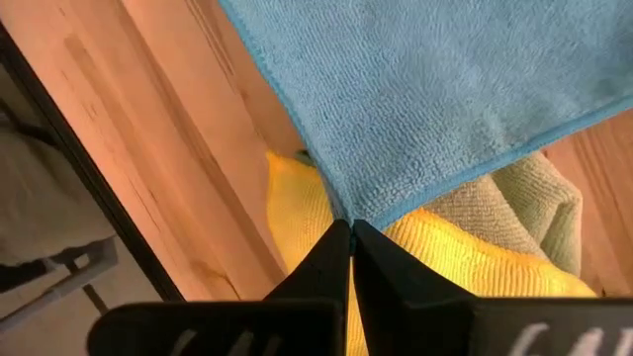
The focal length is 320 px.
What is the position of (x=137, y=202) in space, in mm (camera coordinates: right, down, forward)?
(-138, 18, 241)

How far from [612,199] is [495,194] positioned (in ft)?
0.279

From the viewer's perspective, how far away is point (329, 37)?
15.9 cm

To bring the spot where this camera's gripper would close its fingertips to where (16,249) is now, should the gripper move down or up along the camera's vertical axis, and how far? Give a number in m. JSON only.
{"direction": "down", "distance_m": 0.112}

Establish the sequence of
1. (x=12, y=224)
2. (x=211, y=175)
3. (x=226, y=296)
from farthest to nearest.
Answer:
1. (x=12, y=224)
2. (x=226, y=296)
3. (x=211, y=175)

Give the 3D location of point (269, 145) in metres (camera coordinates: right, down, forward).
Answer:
(-0.032, -0.020, 0.201)

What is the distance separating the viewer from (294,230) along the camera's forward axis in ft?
0.519

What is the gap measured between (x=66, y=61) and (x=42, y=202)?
48.2 cm

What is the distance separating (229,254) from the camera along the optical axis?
0.234 meters

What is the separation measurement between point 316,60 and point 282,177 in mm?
61

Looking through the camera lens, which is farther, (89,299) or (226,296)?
(89,299)

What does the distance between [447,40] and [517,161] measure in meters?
0.066

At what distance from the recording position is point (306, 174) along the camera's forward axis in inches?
6.12

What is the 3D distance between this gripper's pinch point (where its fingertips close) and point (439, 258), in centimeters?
3.7

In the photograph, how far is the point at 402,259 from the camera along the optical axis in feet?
0.247

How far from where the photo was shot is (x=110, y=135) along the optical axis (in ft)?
0.753

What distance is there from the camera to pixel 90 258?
85.9 cm

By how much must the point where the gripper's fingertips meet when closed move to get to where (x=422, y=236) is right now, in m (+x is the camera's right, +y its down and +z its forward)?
(0.028, 0.003, 0.011)

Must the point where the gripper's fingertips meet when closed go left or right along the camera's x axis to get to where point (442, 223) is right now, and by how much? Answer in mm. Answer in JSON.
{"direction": "right", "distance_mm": 36}

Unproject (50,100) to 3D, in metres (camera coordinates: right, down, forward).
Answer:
(-0.198, -0.057, 0.233)

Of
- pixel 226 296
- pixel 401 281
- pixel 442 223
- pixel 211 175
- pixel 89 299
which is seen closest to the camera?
pixel 401 281

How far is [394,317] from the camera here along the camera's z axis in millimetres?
61

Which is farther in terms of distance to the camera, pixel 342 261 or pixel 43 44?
pixel 43 44

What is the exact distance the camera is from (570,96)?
0.149 meters

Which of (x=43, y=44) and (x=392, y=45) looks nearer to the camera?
(x=392, y=45)

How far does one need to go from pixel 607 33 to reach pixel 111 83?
0.281 metres

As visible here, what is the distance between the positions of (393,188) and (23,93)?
279mm
